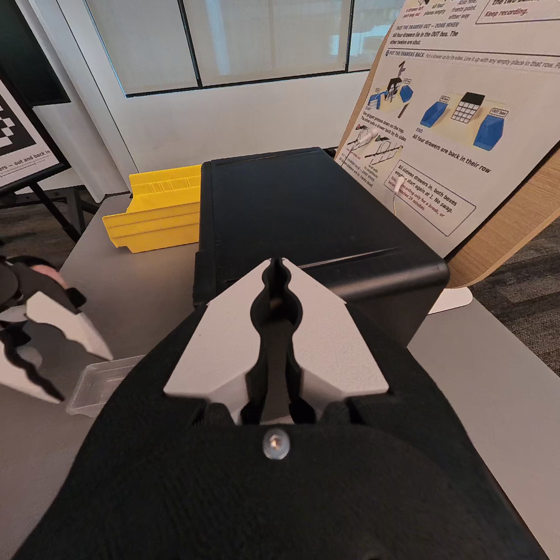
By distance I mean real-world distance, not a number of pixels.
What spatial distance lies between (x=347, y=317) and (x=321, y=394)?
0.032 m

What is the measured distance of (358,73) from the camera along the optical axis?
8.221 ft

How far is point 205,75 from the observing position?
2283 millimetres

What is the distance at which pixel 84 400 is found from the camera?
0.313 metres

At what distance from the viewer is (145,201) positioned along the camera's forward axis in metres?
0.635

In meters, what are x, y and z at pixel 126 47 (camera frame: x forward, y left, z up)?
(2.043, 1.338, 2.026)

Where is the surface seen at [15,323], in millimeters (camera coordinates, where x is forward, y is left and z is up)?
(259, 292, -48)

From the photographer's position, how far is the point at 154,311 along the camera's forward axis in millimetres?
412

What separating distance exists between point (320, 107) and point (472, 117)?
3001 mm

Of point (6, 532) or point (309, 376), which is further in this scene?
point (6, 532)

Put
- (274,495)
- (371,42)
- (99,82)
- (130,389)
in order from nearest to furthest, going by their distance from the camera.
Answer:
(274,495), (130,389), (99,82), (371,42)

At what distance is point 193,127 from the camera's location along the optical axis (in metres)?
2.478

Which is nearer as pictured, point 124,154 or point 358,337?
point 358,337

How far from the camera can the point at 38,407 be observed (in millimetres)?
310

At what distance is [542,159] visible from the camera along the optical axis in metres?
0.176

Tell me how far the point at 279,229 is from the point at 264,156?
0.544 ft

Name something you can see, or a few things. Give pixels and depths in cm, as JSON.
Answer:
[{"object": "cabinet", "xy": [318, 212], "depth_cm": 20.0}]

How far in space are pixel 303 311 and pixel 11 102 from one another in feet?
3.682
